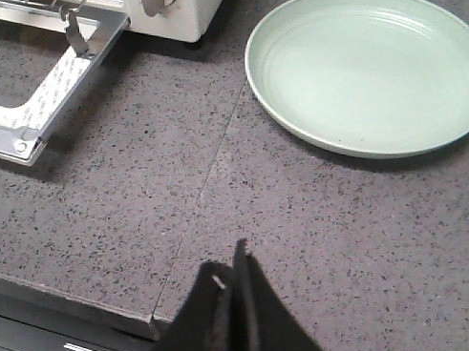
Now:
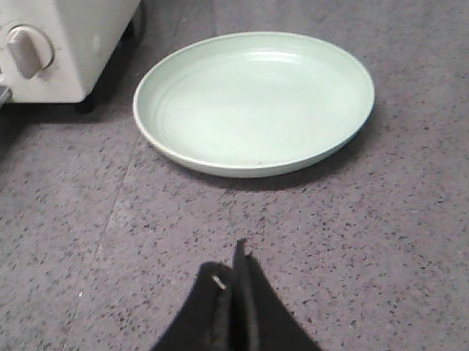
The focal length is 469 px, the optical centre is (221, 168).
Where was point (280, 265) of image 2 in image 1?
[367, 250]
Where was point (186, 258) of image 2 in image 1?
[279, 223]
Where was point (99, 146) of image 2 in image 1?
[205, 89]
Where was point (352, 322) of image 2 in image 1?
[427, 320]
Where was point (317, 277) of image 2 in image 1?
[401, 269]
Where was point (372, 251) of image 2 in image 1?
[459, 255]
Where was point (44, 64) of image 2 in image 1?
[167, 2]
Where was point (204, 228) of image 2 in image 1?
[299, 196]
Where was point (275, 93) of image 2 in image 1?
[389, 63]
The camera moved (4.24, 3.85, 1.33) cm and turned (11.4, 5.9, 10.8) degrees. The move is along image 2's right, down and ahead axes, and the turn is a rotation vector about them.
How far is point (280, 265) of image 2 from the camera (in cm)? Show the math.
Match in image 1: (367, 250)
Lens distortion: small
With the camera's turn undone = (367, 250) rotated by (-11.4, -5.9, -10.8) degrees = (343, 321)
Shift in x = 343 - 280 = 63 px
Pixels from centre = 343 - 221 = 122 px
Depth = (focal length * move right - pixels from centre * move ahead) / shift = (469 * 4.24 - 122 * 1.33) / 63 = (1988.56 - 162.26) / 63 = 1826.3 / 63 = 29.0 cm
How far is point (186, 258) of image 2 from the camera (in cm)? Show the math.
Match in image 1: (279, 223)
Lens distortion: small
With the camera's turn undone = (279, 223) rotated by (-11.4, -5.9, -10.8) degrees = (251, 312)
Shift in x = 251 - 186 = 65 px
Pixels from centre = 251 - 221 = 30 px
Depth = (focal length * move right - pixels from centre * move ahead) / shift = (469 * 4.24 - 30 * 1.33) / 65 = (1988.56 - 39.9) / 65 = 1948.66 / 65 = 30.0 cm
